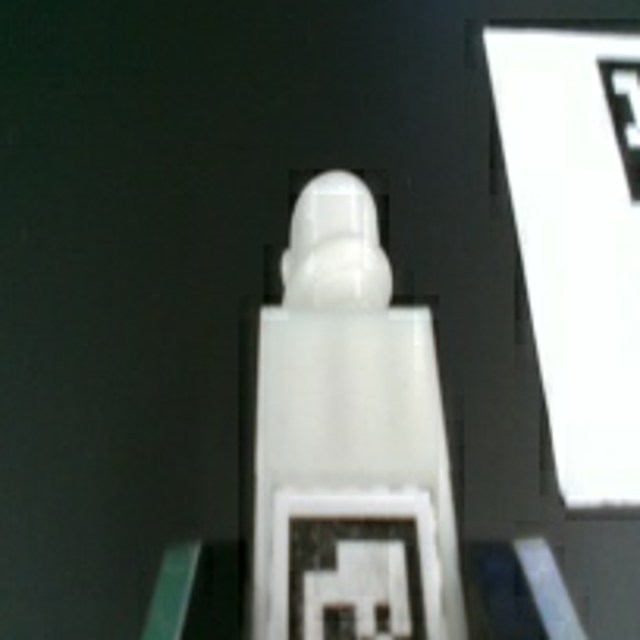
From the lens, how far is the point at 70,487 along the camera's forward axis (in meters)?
0.159

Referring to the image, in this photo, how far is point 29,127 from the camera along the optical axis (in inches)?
7.88

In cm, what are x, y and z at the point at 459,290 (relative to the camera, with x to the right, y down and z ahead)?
(5.3, -0.6, 18.9)

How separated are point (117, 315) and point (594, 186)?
0.629 feet

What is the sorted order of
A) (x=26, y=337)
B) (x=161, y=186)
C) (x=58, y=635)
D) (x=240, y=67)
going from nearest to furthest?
1. (x=58, y=635)
2. (x=26, y=337)
3. (x=161, y=186)
4. (x=240, y=67)

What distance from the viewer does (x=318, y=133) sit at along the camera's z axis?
0.682 ft

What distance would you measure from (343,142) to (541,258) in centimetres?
8.3

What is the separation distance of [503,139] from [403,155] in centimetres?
4.4

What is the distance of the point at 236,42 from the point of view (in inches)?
8.68

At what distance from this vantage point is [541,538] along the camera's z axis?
0.537 feet

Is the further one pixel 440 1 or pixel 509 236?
pixel 440 1

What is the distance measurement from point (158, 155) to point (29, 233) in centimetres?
4.9

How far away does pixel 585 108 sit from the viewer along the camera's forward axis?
0.725ft

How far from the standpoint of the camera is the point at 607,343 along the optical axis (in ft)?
0.611

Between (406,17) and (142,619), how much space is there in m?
0.180

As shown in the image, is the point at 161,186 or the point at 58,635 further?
the point at 161,186

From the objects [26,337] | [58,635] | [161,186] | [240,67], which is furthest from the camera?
[240,67]

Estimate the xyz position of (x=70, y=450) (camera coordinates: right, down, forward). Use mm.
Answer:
(-81, 24, 163)

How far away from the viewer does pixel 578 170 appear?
0.688 feet

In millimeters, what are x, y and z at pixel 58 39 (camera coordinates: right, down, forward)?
(-113, -68, 215)

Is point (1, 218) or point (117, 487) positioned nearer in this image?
point (117, 487)

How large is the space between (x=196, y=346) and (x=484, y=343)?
0.105 metres

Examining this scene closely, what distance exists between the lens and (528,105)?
21.9cm
